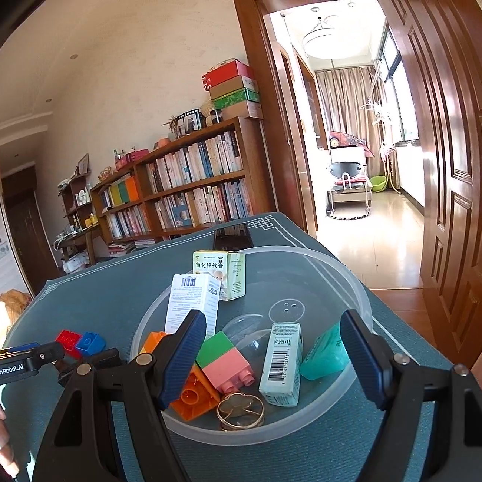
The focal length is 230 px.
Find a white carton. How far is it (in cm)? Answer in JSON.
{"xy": [191, 291], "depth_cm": 20.2}
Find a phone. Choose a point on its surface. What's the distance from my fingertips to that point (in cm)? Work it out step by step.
Where the fingertips would meet: pixel (274, 316), depth ≈ 12.9 cm
Phone: pixel (232, 238), depth ≈ 43.9 cm
Ahead = object depth - fingertip depth = 43.9 - 12.9 = 31.0 cm
Right of the fingertips ≈ -7.9 cm
Down from the fingertips ≈ -6.5 cm
Distance = √(ahead² + right² + down²) = √(31.0² + (-7.9)² + (-6.5)²) = 32.6 cm
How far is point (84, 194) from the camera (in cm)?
170.4
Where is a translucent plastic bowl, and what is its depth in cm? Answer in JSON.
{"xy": [304, 287], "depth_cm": 24.6}
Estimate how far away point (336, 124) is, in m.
3.991
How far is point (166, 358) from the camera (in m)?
0.072
